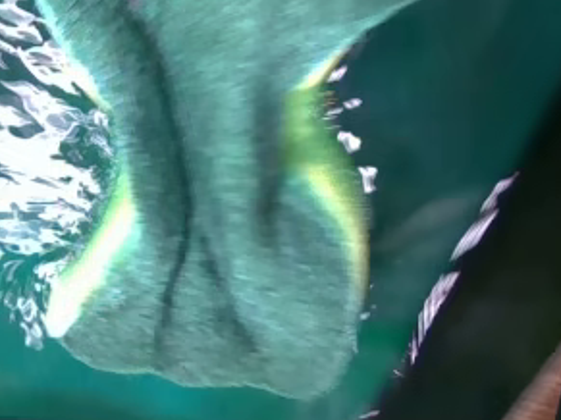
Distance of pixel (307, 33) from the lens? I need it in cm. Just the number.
10.1
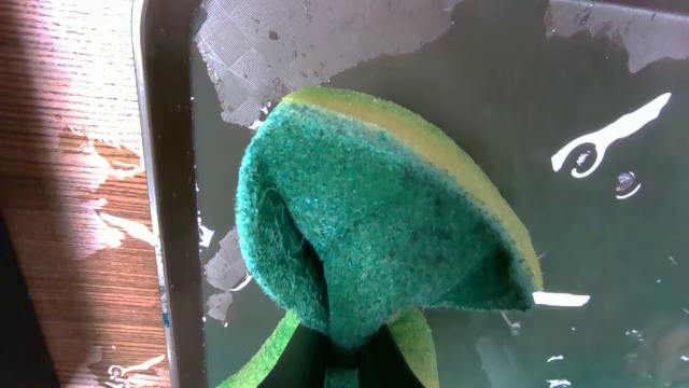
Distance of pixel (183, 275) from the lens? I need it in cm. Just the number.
15.9
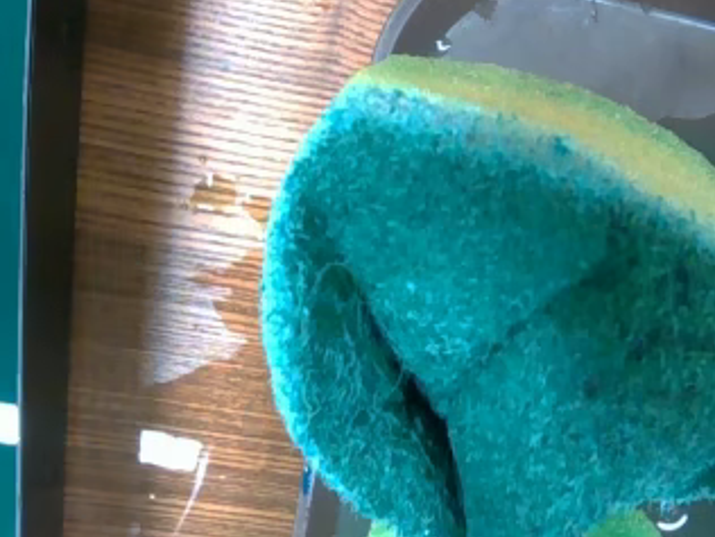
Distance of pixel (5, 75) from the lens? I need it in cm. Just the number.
21.0
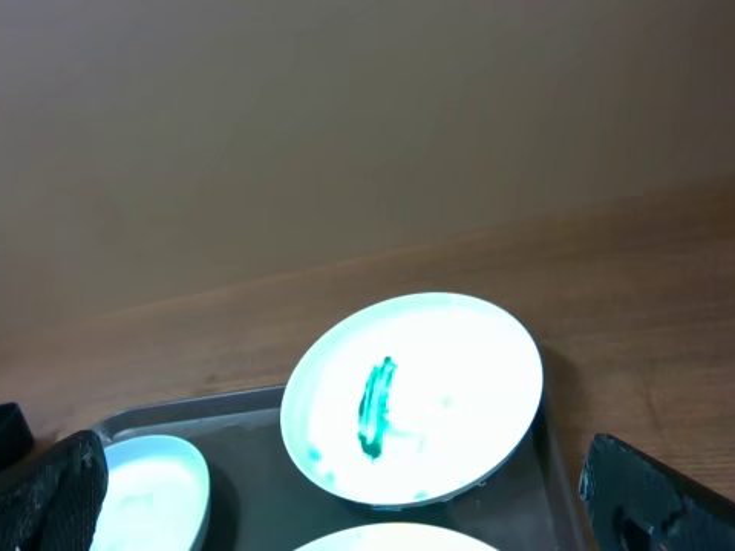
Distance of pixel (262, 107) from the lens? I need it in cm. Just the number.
57.0
